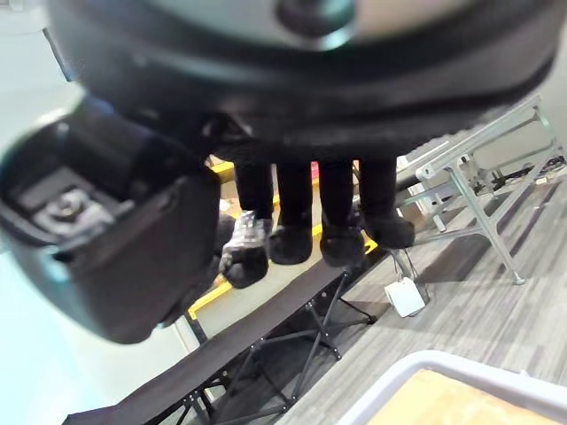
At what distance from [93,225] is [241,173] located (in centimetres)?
6.0

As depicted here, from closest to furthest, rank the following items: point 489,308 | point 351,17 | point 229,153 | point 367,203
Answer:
1. point 351,17
2. point 229,153
3. point 367,203
4. point 489,308

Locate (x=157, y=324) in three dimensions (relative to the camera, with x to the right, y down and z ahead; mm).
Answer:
(-32, 25, 64)

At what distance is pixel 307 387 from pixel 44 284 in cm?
140.9

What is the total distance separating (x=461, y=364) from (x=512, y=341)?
956mm

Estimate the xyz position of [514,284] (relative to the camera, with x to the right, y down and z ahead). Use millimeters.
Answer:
(983, 288, 1183)

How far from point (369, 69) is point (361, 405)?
308 mm

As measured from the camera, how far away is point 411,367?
0.902 feet

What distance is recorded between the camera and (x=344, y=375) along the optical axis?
1188 millimetres

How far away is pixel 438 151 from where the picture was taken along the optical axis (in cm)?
119.6

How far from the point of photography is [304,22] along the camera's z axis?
41mm

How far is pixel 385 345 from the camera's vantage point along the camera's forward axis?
123.5cm

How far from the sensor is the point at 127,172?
4.8cm

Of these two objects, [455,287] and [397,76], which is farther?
[455,287]

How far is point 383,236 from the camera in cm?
12.3

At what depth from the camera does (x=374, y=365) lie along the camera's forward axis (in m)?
1.157

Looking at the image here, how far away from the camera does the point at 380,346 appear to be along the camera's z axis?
124.7 cm

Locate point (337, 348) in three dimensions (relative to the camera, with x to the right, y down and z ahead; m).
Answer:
(0.241, 0.673, 1.402)

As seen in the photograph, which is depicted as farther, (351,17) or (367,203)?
(367,203)

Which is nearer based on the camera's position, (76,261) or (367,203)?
(76,261)

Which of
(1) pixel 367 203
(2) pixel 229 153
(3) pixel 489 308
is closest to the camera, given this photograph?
(2) pixel 229 153

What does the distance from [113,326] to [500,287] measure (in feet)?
5.046

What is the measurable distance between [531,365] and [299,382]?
89.3cm
